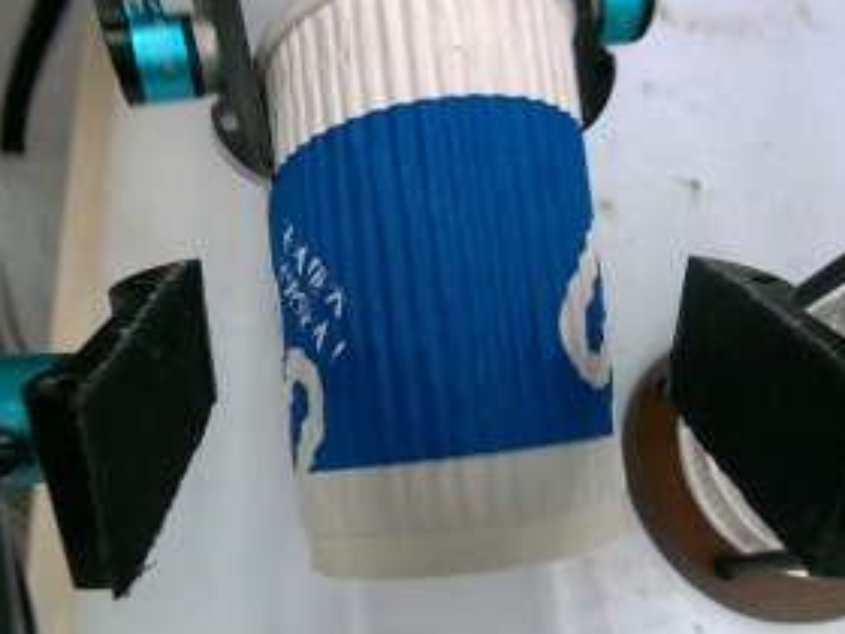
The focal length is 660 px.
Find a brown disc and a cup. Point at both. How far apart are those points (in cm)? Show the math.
Brown disc: pixel (686, 529), depth: about 21.9 cm
Cup: pixel (445, 303), depth: about 10.1 cm
Difference in the image plane: about 11.6 cm
Depth difference = 21.9 - 10.1 = 11.8 cm
Straight-line distance = sqrt(difference in the image plane^2 + depth difference^2) = sqrt(11.6^2 + 11.8^2) = 16.5 cm
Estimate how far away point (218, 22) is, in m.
0.111
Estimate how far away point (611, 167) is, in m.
0.300
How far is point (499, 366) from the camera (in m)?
0.101
